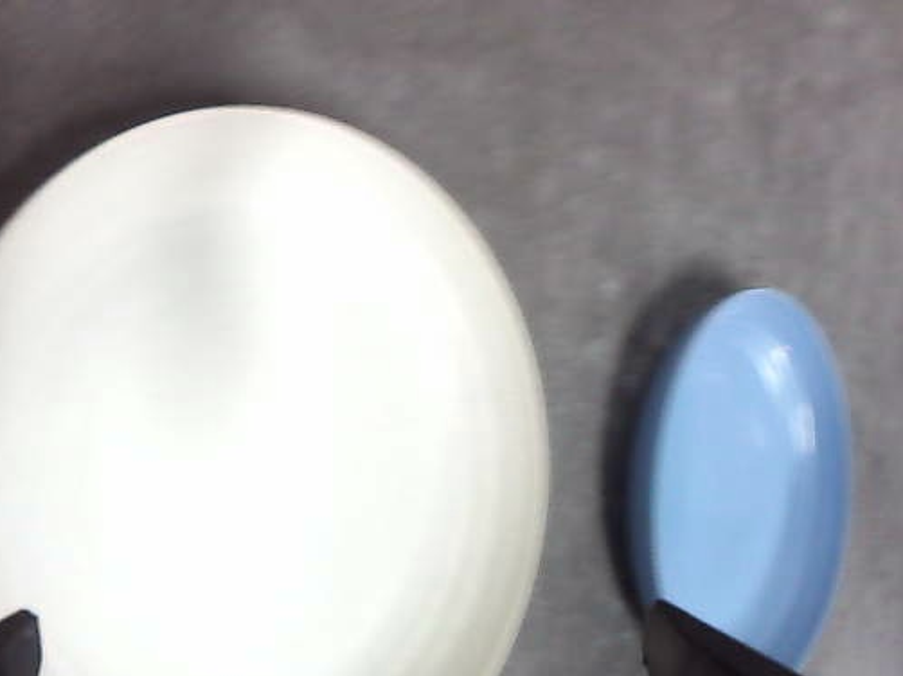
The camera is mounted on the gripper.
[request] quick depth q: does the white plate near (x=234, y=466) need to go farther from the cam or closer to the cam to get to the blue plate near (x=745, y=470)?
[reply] Farther
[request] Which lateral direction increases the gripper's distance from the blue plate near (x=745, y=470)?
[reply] Left
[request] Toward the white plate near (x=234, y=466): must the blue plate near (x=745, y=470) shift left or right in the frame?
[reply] Left
